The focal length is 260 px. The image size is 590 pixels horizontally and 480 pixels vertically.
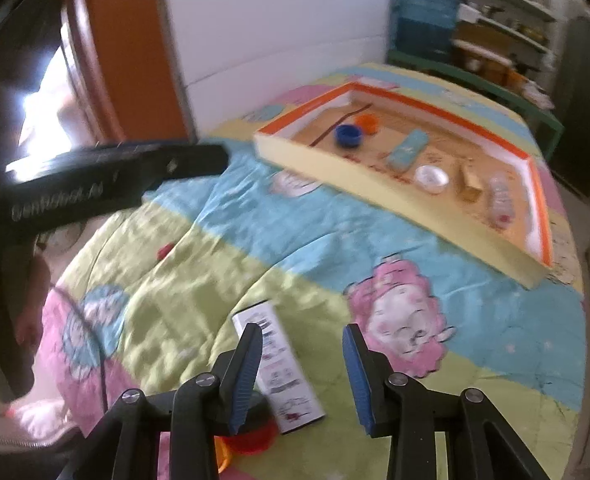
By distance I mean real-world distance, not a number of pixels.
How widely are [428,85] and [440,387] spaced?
2.096 ft

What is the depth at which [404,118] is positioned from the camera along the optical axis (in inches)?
12.83

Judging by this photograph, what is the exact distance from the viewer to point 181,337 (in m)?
0.150

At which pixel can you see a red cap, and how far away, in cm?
[251, 436], 10.3 cm

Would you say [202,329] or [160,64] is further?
[160,64]

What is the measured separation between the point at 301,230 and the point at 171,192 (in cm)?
14.8

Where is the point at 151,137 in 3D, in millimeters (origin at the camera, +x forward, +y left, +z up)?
(260, 174, 127)

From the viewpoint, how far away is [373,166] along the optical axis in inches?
9.68

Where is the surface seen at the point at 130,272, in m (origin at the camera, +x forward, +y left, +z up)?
(0.184, 0.139, -0.024)

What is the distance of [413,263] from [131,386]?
0.721ft

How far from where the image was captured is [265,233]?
201 mm

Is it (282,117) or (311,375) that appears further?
(282,117)

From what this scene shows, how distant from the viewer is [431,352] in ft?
0.437

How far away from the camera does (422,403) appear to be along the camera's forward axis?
5.8 centimetres

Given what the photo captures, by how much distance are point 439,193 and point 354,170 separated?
95 millimetres

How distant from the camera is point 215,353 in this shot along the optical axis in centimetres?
14.3

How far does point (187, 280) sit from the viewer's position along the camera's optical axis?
177mm

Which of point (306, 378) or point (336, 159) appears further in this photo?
point (336, 159)

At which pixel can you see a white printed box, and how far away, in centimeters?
(279, 362), 12.9 centimeters
